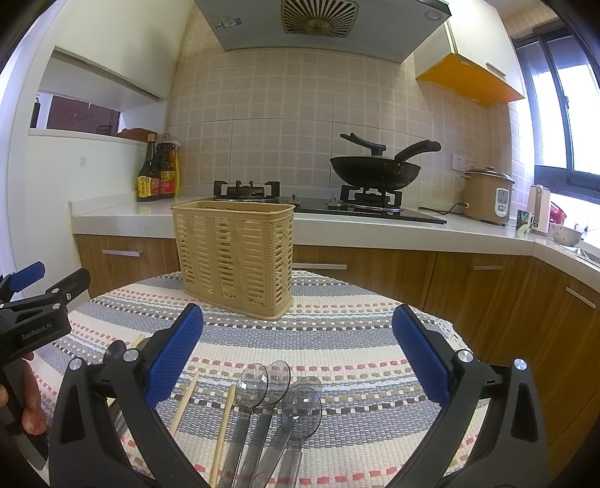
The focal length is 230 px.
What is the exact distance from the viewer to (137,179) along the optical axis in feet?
2.483

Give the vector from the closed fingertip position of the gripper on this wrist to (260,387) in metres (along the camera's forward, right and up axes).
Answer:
(0.061, -0.039, -0.102)

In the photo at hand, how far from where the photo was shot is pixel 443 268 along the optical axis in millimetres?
489

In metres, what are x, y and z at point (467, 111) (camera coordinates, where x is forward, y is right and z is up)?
(0.880, 0.951, 0.750)

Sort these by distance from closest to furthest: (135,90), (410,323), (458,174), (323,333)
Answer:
(410,323) → (323,333) → (135,90) → (458,174)

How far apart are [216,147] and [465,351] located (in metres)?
1.099

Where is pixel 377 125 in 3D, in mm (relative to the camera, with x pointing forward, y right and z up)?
(929, 363, 552)

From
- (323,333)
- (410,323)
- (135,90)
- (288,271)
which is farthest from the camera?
(135,90)

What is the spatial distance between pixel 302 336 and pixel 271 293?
68 millimetres

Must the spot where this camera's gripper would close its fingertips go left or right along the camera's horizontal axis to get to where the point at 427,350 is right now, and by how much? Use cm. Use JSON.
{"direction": "right", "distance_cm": 4.7}

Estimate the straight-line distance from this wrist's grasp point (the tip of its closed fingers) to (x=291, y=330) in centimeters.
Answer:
16.9

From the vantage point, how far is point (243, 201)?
2.082 feet

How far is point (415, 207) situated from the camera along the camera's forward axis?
1.023 metres

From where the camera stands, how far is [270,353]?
0.788 feet

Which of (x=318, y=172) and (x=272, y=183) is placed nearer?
(x=272, y=183)

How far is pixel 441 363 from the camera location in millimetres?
61

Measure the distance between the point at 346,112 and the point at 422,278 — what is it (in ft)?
2.628

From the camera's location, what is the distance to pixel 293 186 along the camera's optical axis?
1.001m

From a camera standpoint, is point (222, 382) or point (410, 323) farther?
point (222, 382)

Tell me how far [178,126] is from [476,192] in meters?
1.439

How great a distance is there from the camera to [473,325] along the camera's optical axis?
1.811 feet

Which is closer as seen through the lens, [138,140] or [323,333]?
[323,333]

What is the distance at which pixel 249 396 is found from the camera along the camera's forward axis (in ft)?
0.582

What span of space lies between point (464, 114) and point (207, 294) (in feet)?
4.719

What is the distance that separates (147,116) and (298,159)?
2.689ft

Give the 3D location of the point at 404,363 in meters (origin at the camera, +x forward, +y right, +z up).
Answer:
(0.216, 0.118, -0.135)

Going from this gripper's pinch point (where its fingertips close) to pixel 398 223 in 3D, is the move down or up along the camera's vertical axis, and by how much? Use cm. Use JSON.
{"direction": "up", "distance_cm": 8.1}
